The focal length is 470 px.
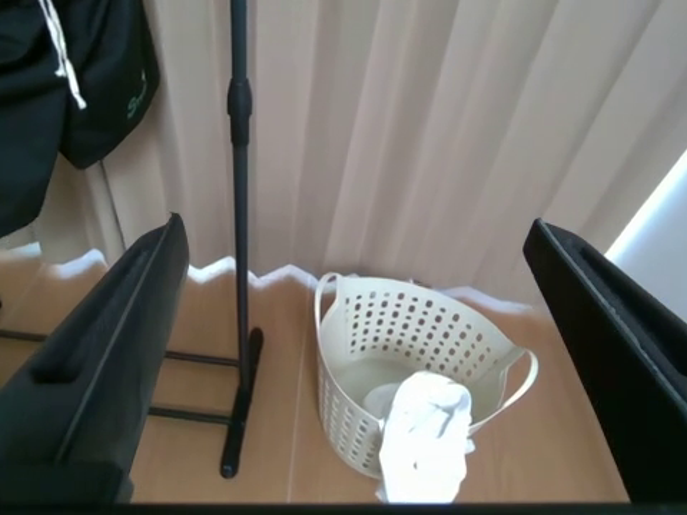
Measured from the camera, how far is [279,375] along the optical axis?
129.6cm

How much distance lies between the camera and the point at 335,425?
1.066 metres

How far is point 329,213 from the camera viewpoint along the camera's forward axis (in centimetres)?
137.2

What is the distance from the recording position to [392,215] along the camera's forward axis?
1374 millimetres

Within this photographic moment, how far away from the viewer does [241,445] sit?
1110mm

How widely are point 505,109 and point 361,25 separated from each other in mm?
402

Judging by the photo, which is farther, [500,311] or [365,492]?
[500,311]

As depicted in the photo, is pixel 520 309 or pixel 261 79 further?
pixel 520 309

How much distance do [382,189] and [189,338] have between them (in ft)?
2.318

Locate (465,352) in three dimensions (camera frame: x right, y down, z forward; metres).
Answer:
(0.313, 0.245, 1.194)

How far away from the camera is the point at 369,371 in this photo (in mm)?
1333

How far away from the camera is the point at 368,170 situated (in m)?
1.265

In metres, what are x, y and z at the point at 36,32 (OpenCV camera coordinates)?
(-0.418, -0.308, 0.598)

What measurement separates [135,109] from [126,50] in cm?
10.6

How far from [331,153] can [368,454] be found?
2.459 ft

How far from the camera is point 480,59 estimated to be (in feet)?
3.347

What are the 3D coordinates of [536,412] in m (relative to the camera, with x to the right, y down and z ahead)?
(0.565, 0.458, 1.369)

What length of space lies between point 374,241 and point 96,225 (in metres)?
0.822

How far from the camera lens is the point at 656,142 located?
3.818 feet

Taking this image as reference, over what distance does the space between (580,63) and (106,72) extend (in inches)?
37.56

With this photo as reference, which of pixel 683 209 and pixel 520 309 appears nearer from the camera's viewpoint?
pixel 683 209
